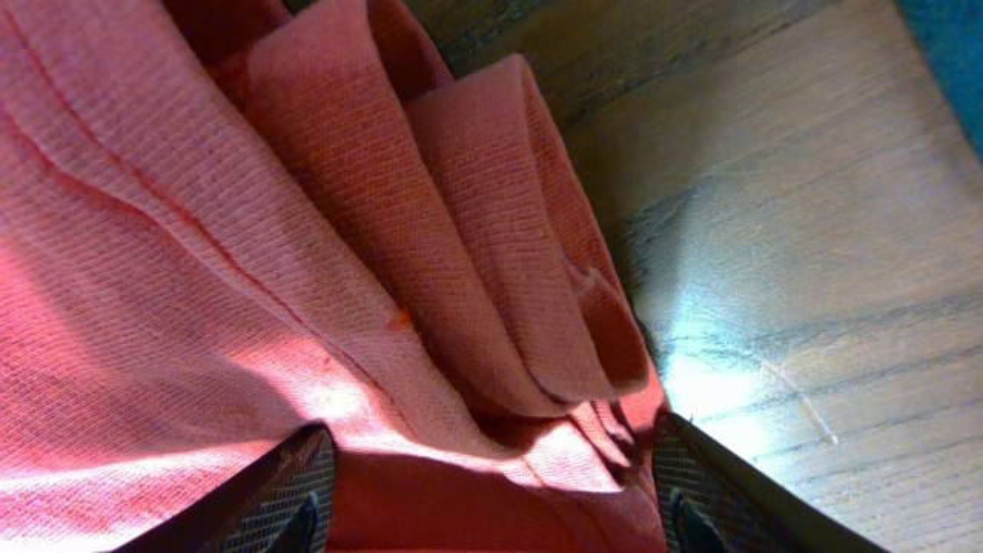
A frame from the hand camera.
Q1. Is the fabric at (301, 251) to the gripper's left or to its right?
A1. Left, I think.

